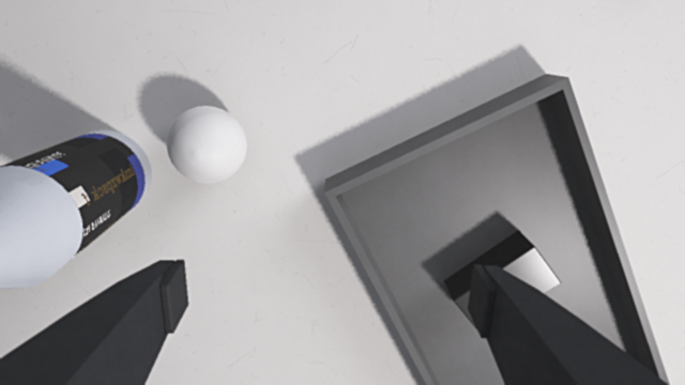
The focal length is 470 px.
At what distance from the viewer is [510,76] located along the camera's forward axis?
363mm

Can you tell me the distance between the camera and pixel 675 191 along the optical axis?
395 millimetres

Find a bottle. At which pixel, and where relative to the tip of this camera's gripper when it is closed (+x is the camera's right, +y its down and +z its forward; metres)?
(65,202), offset (-0.153, -0.020, 0.132)

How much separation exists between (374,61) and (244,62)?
0.098 metres

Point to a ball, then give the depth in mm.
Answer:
(207, 144), 320 mm

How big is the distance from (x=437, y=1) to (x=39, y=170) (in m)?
0.285

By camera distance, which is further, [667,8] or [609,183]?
[609,183]

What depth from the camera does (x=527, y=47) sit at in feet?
1.170

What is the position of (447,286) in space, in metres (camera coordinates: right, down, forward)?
(0.090, 0.080, 0.402)

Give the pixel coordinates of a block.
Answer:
[510, 259]

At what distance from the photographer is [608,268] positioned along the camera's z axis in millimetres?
409

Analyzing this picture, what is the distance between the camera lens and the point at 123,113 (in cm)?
36.7

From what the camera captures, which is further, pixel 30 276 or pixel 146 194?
pixel 146 194

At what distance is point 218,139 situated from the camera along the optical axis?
0.323 metres

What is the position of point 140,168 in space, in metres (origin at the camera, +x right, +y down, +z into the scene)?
(-0.155, -0.019, 0.362)

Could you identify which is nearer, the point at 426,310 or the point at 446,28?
the point at 446,28

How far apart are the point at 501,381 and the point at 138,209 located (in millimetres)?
367

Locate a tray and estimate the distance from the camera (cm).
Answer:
(481,210), 39.4 cm

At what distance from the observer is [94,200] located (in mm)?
292

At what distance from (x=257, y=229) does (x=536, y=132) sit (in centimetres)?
24.2

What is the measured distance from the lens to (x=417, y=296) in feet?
1.373
